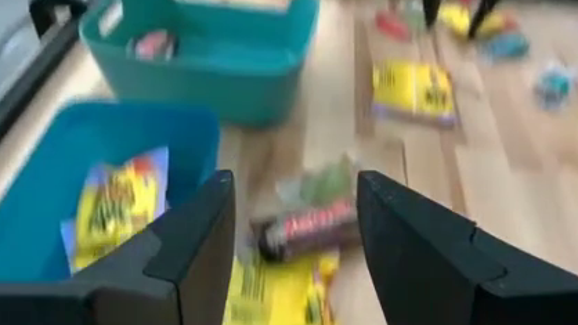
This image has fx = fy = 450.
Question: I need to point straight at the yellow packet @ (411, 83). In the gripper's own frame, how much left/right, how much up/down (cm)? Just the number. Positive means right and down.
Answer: 14.3, 7.2

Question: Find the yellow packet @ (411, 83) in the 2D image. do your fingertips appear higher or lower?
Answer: lower

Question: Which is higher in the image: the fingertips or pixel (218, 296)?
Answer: the fingertips

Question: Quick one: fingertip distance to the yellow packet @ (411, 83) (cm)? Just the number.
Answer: 36.9

